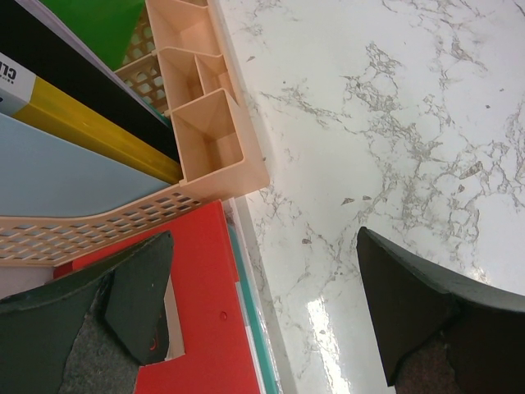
Wiping the photo from its right edge toward its left edge, which gets reached sooner, the red plastic folder seen at (216, 365) or the bare marble seen at (387, 103)?
the bare marble
If the bare marble seen at (387, 103) were pushed directly away from the red plastic folder seen at (216, 365), would it move to the right or left in the image?
right
